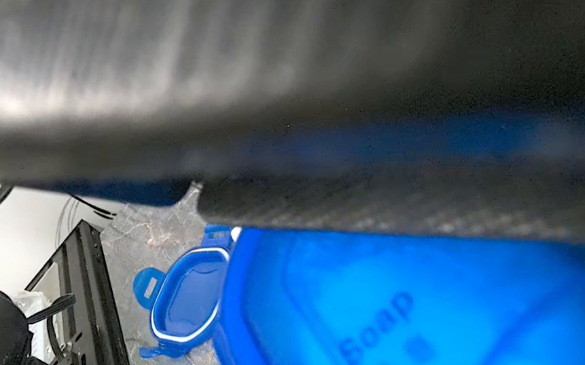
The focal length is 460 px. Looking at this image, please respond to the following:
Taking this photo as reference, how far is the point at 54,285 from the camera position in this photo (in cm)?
50.4

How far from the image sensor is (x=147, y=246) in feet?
1.41

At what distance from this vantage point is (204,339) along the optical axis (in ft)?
0.99

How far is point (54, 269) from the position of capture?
533mm

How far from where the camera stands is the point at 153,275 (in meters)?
0.37

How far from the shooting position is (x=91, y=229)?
547 millimetres

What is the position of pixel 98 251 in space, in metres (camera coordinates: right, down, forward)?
(-0.234, 0.077, 0.513)

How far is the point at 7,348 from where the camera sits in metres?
0.25

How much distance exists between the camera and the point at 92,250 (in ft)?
1.67

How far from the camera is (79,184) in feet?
0.12
